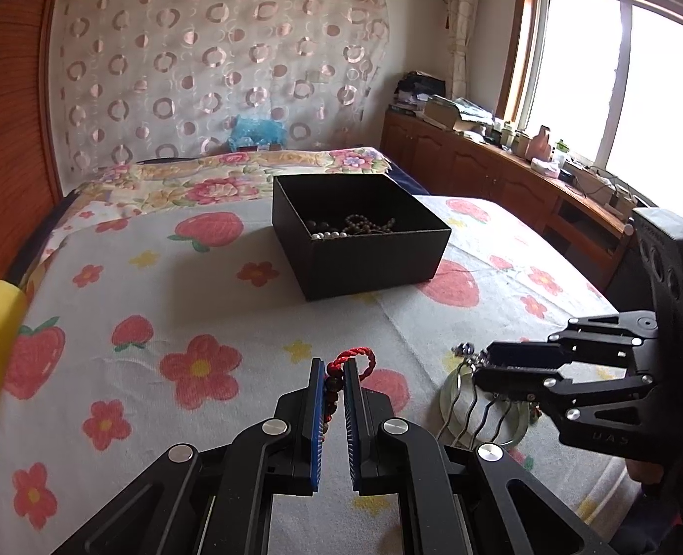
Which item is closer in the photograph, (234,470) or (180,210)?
(234,470)

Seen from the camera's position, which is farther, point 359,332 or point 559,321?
point 559,321

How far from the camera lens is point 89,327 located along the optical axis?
0.176 meters

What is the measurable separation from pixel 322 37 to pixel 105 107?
149.9 centimetres

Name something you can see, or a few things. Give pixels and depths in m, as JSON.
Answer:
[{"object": "different floral quilt", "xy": [217, 182], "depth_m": 1.096}]

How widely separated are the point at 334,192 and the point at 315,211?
30mm

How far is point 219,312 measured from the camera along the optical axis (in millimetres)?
215

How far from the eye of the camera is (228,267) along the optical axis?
25.7cm

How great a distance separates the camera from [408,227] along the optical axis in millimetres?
302

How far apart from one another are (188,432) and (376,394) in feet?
0.381

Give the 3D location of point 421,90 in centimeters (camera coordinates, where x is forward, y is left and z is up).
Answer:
(184.8, -58.2, 135.7)

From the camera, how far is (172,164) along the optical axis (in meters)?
1.163

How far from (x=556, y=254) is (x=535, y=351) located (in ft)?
1.095

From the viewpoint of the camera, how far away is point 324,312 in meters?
0.231

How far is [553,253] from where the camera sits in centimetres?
40.0

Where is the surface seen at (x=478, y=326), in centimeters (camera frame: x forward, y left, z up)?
(24.3, -11.9, -4.2)

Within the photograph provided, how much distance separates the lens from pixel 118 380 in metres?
0.151
